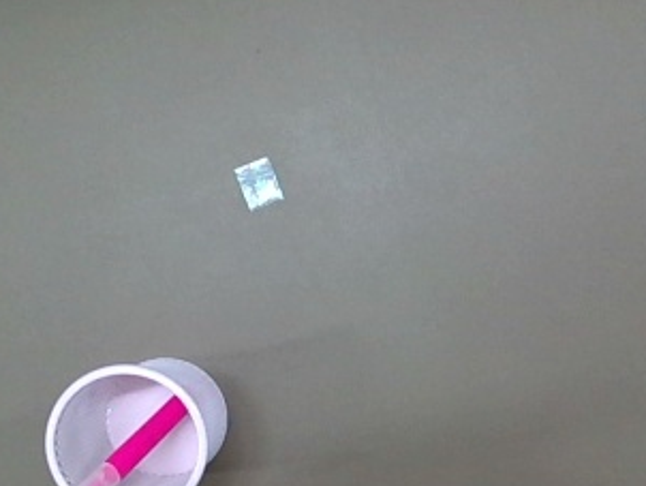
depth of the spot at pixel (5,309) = 0.562 m
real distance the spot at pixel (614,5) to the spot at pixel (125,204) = 0.348 m
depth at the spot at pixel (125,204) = 0.562 m
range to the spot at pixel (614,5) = 0.555 m
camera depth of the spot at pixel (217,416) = 0.525 m
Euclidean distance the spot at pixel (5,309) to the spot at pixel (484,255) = 0.319 m
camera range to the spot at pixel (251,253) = 0.558 m
